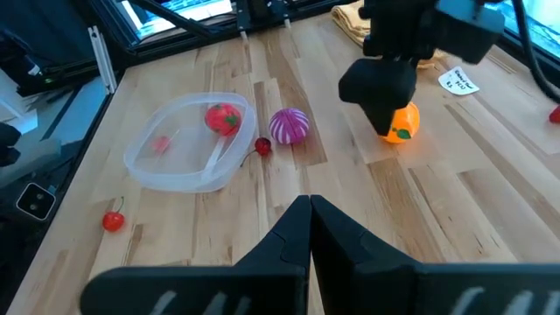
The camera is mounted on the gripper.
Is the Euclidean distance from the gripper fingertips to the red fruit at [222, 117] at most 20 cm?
No.
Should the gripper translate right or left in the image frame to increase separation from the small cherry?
right
